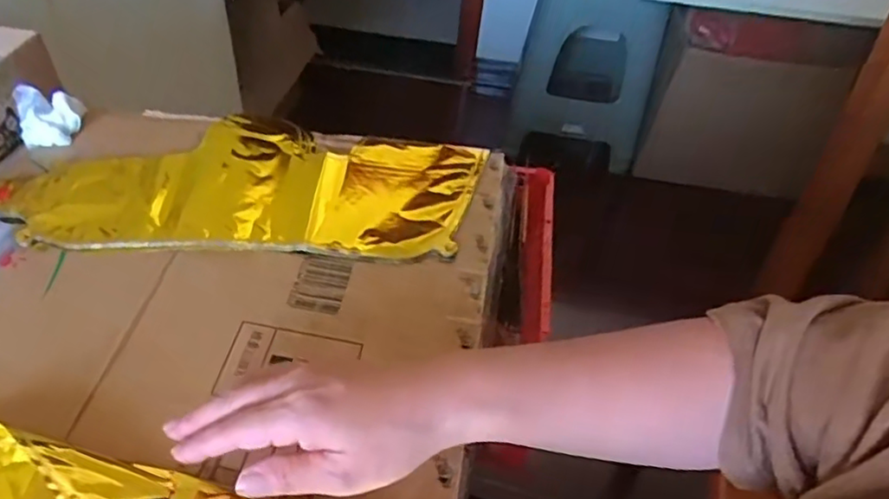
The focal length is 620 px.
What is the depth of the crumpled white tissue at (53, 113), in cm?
59.0
